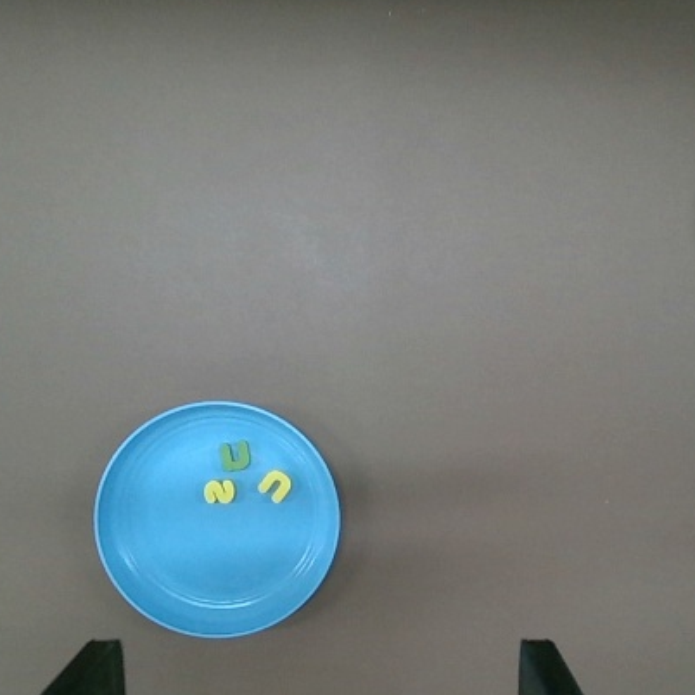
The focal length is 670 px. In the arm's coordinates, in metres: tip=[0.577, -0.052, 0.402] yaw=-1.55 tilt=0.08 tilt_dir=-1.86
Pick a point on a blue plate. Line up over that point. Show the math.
Blue plate: at (213, 566)
Where the gripper would land: (318, 419)
Gap right in the picture ≈ -0.093 m
Gap up in the picture ≈ -0.121 m
Picture right, in the arm's axes = (cos(yaw), sin(yaw)) = (cos(-1.55), sin(-1.55)) = (0.021, -1.000)
Picture up, in the arm's axes = (-sin(yaw), cos(yaw)) = (1.000, 0.021)
Move = gap right * picture right + gap up * picture up = -0.093 * (0.021, -1.000) + (-0.121) * (1.000, 0.021) = (-0.123, 0.090) m
Goal = tip + move = (0.577, -0.052) + (-0.123, 0.090) = (0.454, 0.038) m
Length of the move = sqrt((-0.123)^2 + 0.090^2) = 0.152 m
Lined up before moving (within 0.02 m)? 0.152 >= 0.02, so no
